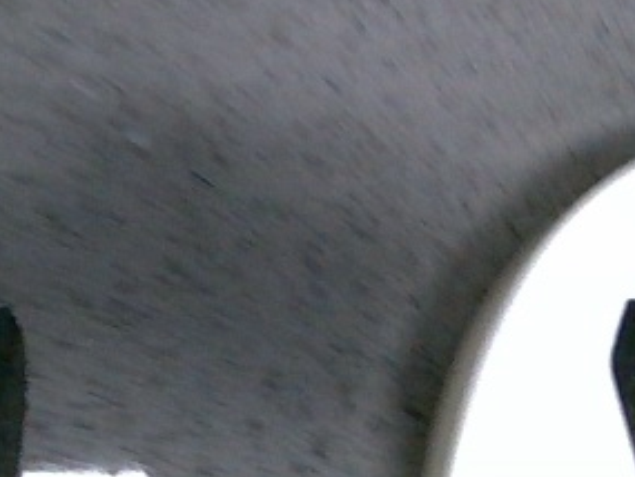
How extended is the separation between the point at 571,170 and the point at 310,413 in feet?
0.346

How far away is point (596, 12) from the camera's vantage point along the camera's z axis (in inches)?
10.23

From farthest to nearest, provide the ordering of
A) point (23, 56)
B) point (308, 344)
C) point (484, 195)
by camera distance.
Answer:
point (484, 195) → point (308, 344) → point (23, 56)

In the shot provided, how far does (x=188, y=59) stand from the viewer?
21.6 cm

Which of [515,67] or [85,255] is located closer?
[85,255]

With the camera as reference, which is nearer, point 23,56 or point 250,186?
point 23,56

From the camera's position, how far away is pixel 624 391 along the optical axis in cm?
10.5

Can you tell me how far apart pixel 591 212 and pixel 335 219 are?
0.203ft

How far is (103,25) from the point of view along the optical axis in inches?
8.01

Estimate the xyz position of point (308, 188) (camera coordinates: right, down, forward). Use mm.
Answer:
(-3, -13, 226)

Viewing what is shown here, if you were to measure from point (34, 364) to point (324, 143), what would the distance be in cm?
9.1

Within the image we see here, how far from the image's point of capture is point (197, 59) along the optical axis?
0.217 m

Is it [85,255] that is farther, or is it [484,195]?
[484,195]

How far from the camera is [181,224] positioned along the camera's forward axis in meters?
0.210

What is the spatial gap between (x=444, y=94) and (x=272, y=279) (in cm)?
7.3

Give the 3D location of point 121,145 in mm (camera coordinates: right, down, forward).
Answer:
(-47, -22, 208)

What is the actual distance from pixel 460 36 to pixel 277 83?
55 mm

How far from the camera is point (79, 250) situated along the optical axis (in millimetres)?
199

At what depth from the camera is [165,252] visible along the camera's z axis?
0.680 feet

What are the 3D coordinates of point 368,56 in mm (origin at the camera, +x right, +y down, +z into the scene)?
(13, -48, 236)

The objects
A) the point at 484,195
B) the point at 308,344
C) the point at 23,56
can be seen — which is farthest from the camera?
the point at 484,195

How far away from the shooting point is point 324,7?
0.229 m

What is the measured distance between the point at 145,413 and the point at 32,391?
2.6 centimetres
